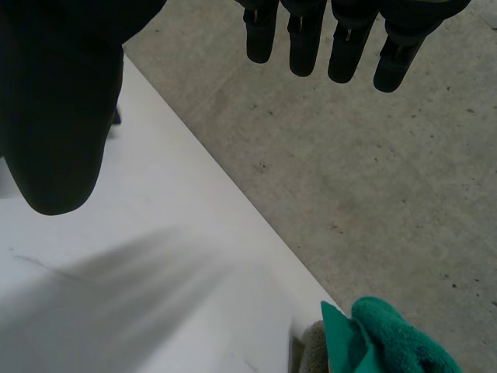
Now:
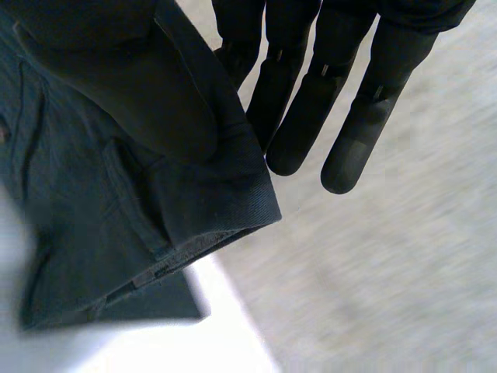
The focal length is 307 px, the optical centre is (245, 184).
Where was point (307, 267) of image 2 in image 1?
[312, 179]
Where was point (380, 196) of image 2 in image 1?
[361, 112]
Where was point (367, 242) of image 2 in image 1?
[356, 151]
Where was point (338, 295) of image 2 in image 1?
[339, 196]
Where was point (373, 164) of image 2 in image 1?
[353, 86]
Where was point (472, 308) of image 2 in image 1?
[442, 186]
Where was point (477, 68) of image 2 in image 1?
out of view
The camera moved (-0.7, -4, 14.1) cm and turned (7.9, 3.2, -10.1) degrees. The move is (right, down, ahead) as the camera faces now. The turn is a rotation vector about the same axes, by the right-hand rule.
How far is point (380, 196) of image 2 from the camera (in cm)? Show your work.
Match in image 1: (361, 112)
Lens distortion: small
Without the rotation = (361, 112) rotated by (-7.9, -3.2, 10.1) degrees = (347, 175)
Disparity in x = 347 − 380 = -33 px
Pixels from centre = 347 − 245 = 102 px
Depth = (focal length × move right − pixels from centre × move ahead) ÷ disparity = (307 × (-0.7) − 102 × 14.1) ÷ (-33) = (-214.9 − 1438.2) ÷ (-33) = -1653.1 ÷ (-33) = 50.1 cm
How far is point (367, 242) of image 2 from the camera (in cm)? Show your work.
Match in image 1: (356, 151)
Lens distortion: small
Without the rotation = (356, 151) rotated by (-7.9, -3.2, 10.1) degrees = (337, 212)
Disparity in x = 337 − 367 = -30 px
Pixels from centre = 337 − 245 = 92 px
Depth = (focal length × move right − pixels from centre × move ahead) ÷ disparity = (307 × (-0.7) − 92 × 14.1) ÷ (-30) = (-214.9 − 1297.2) ÷ (-30) = -1512.1 ÷ (-30) = 50.4 cm
